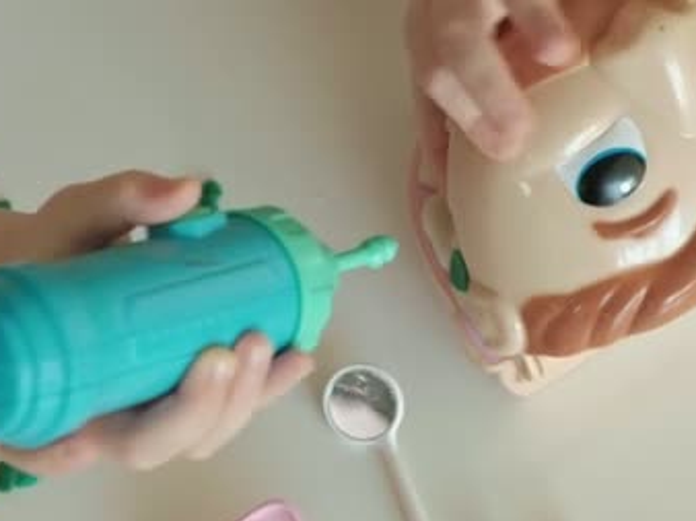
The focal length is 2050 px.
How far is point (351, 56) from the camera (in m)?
0.864
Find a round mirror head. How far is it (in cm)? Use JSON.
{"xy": [363, 404], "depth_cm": 79.4}
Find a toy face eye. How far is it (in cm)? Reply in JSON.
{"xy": [608, 167], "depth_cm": 71.2}
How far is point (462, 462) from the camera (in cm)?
78.7
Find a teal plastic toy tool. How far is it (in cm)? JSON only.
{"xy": [130, 318], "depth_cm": 57.3}
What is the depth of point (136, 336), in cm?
57.5
